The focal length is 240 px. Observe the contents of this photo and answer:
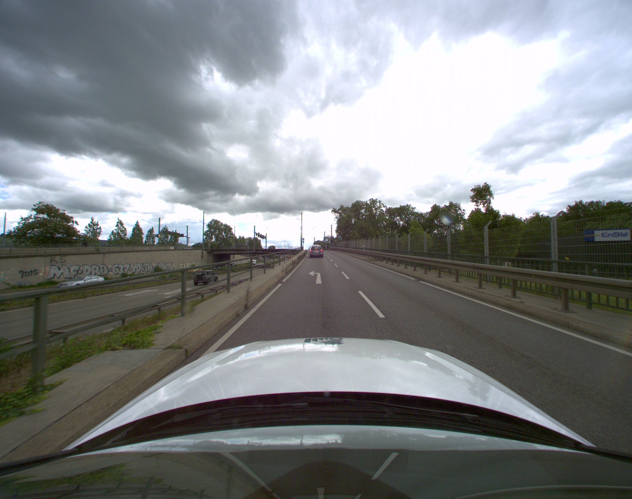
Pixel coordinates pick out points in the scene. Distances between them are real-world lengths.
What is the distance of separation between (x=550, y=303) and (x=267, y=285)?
26.9ft

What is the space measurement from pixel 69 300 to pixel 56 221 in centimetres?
3292

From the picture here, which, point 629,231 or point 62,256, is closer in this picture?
point 629,231

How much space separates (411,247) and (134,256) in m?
49.6

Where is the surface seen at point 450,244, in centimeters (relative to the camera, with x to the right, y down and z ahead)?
(619, -19, 1127)

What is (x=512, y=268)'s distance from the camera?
712 cm

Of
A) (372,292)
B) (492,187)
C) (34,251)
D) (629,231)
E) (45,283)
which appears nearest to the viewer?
(629,231)

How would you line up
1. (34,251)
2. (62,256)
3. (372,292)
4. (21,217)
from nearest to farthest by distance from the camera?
1. (372,292)
2. (62,256)
3. (34,251)
4. (21,217)

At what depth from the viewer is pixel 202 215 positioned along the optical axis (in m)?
72.9

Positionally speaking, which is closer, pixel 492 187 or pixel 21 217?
pixel 492 187

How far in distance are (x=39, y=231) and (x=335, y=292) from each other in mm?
53951

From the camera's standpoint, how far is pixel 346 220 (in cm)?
5895

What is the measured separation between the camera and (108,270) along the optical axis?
3875cm

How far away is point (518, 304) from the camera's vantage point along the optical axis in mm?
5720

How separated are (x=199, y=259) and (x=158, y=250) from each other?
65.5ft

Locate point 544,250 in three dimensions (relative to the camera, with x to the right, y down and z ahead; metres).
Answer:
(6.15, 0.07, 6.49)

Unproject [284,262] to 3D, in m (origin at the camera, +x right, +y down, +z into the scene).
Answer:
(-3.16, 1.20, 20.64)

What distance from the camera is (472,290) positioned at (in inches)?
297

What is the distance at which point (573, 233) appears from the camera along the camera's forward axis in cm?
573

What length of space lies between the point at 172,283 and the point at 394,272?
29.0 meters

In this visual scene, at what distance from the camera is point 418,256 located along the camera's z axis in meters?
14.2

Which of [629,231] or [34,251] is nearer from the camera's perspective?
[629,231]

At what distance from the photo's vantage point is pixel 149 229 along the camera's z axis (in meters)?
65.5
